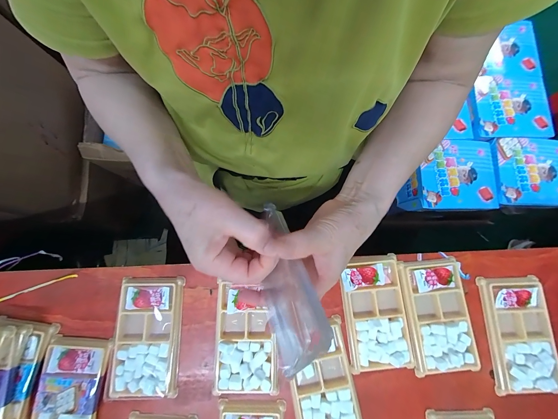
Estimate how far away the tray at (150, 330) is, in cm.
29.1
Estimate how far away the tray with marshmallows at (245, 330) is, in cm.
29.1
